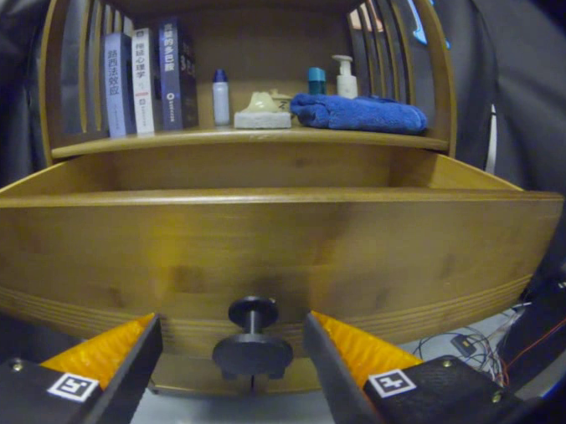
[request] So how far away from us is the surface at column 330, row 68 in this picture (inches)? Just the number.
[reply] 22.5
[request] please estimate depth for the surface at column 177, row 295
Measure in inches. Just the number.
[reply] 5.1
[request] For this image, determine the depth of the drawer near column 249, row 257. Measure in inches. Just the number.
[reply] 4.9
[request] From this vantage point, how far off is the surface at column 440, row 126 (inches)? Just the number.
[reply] 12.7
